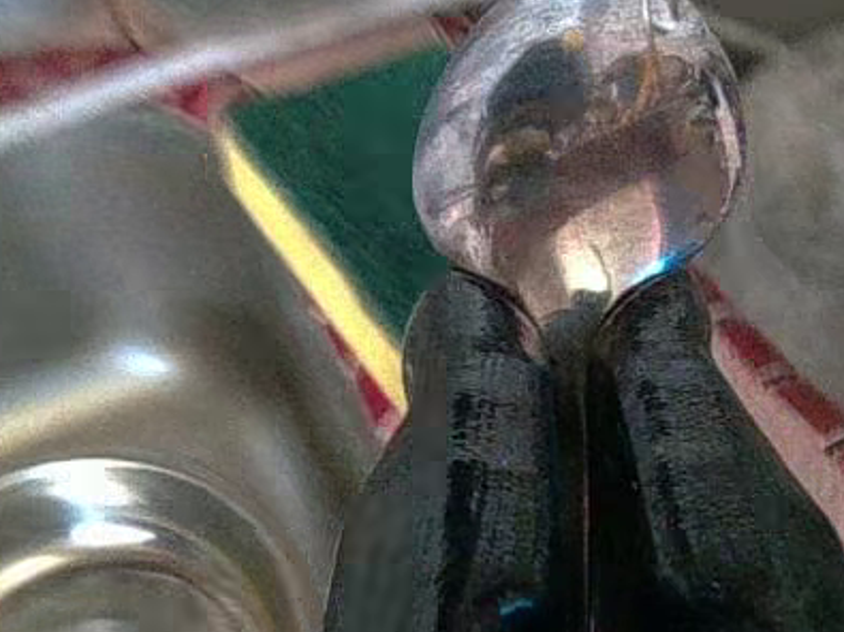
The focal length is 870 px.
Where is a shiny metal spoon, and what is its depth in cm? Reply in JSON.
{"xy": [582, 148], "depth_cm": 10.3}
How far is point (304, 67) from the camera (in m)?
0.278
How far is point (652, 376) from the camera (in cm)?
7.4
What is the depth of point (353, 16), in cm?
28.4
